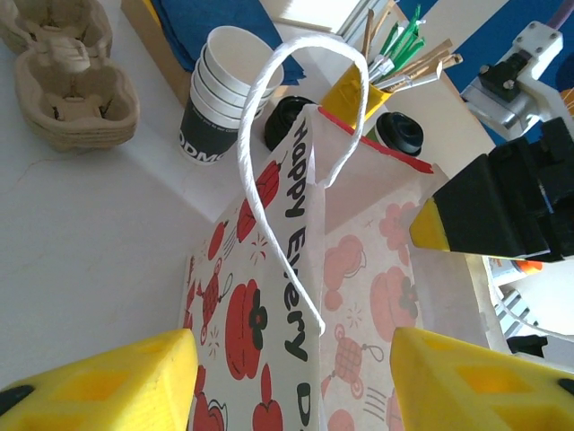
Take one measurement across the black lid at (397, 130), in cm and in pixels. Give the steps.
True size ≈ 8.1 cm
Opposite edges: (376, 123), (423, 140)
Apparent size = sqrt((423 - 376)^2 + (140 - 123)^2) = 50 px
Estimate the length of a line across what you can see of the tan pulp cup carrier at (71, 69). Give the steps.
True size ≈ 9.8 cm
Opposite edges: (15, 85), (109, 59)
Apparent size = sqrt((109 - 15)^2 + (85 - 59)^2) = 98 px
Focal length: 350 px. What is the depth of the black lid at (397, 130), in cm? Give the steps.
Distance = focal length * true size / apparent size = 350 * 8.1 / 50 = 56.7 cm
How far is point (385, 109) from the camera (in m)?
0.827
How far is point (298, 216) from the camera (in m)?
0.175
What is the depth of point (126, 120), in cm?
36.5
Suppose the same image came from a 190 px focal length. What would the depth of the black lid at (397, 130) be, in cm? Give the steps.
Distance = focal length * true size / apparent size = 190 * 8.1 / 50 = 30.8 cm
